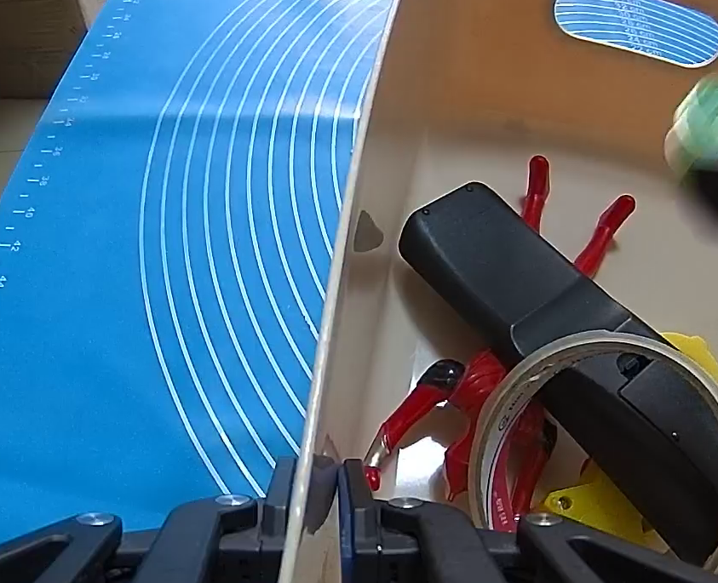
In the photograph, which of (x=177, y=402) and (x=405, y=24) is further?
(x=177, y=402)

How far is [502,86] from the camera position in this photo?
280 millimetres

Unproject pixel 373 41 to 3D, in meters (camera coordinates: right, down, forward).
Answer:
(0.009, -0.141, 0.340)

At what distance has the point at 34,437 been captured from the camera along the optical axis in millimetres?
216

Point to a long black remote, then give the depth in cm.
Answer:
(501, 267), 22.2 cm

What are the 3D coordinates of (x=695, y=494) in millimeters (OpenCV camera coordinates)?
(103, 60, 167)

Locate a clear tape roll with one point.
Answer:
(611,445)

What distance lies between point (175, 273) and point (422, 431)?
120mm

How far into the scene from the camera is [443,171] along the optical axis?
281 mm

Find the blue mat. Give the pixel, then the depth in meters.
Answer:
(169, 173), 0.285 meters

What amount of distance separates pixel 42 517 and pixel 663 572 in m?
0.21

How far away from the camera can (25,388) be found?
8.90 inches

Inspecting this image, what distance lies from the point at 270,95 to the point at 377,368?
0.17m

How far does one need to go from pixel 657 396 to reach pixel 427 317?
0.09 meters

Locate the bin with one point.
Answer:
(381, 46)

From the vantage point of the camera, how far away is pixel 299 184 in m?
0.28

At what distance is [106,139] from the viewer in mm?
298

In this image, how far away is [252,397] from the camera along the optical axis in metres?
0.23

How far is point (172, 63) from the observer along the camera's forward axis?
1.080 ft

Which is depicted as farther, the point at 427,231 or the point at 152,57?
the point at 152,57

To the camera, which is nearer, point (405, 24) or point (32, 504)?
point (405, 24)
